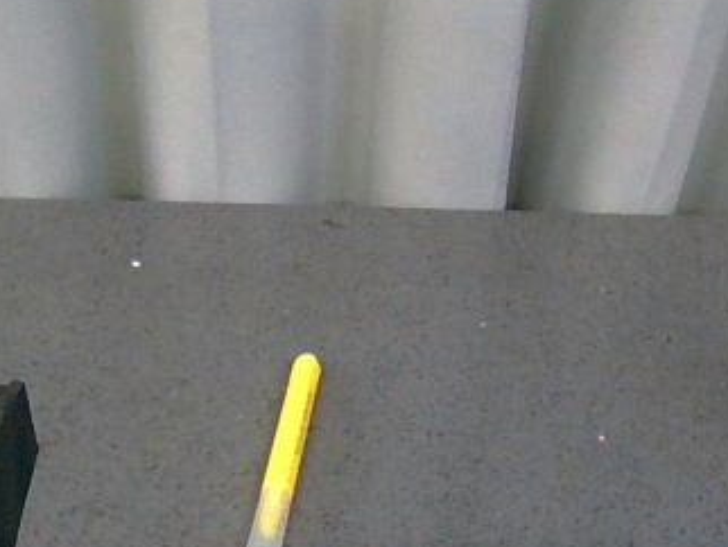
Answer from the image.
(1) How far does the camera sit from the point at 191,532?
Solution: 41.4 centimetres.
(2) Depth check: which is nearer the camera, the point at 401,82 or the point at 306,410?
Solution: The point at 306,410.
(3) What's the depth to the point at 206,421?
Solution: 47.4 centimetres.
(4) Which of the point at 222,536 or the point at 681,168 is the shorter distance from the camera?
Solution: The point at 222,536.
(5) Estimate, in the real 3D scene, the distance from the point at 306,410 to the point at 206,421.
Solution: 5.3 centimetres.
